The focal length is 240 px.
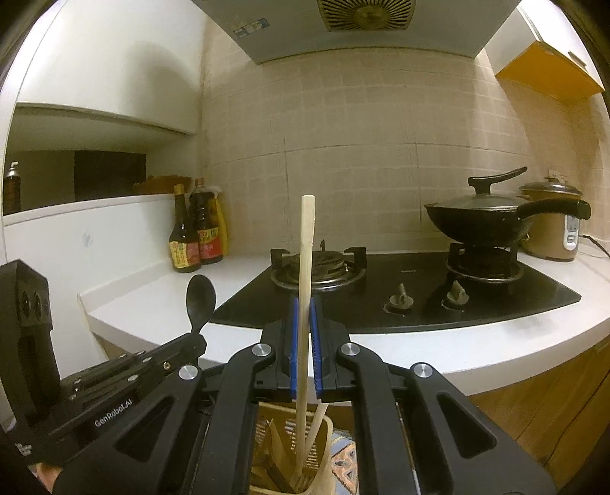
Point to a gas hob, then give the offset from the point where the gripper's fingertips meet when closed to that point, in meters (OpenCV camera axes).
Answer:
[381,281], offset (0.155, 0.032, 0.332)

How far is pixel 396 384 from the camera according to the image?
0.206 ft

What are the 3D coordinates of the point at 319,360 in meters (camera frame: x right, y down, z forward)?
(0.005, 0.039, 0.076)

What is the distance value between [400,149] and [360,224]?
0.290m

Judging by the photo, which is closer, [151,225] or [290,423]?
[290,423]

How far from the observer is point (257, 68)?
70.7 cm

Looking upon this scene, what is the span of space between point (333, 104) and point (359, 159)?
0.710 ft

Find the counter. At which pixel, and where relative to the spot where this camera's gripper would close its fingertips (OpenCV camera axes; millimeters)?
[438, 342], offset (167, 83, 116)

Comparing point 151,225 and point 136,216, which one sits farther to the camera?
point 151,225

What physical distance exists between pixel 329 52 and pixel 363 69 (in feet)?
0.486

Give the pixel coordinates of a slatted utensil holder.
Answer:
(324, 449)

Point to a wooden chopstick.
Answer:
[305, 266]

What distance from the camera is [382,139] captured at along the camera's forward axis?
685 millimetres

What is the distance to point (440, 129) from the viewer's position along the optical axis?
0.627 meters

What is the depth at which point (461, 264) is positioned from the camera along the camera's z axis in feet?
1.479

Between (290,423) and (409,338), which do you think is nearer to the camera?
(290,423)

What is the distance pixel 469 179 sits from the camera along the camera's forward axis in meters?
0.446

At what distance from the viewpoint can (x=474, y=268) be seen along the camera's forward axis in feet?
1.371

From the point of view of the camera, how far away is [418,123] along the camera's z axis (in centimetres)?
64.2

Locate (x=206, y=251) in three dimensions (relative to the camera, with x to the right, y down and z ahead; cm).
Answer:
(-31.9, 1.2, 71.9)

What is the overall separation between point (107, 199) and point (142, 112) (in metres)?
0.306
